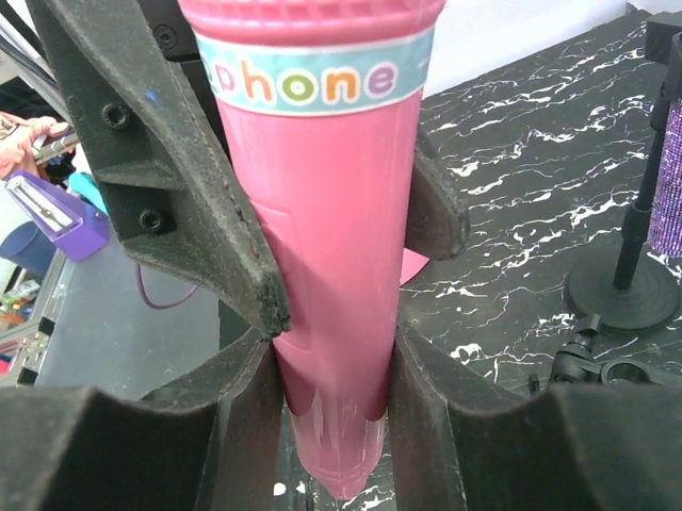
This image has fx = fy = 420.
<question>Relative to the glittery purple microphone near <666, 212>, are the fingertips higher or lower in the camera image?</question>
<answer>lower</answer>
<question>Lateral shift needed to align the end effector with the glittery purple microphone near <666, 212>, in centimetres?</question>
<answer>22.8 cm to the right</answer>
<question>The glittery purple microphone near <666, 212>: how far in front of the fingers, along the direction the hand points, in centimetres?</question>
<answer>13.1 cm</answer>
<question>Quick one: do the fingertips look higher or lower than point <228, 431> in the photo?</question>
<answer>higher</answer>
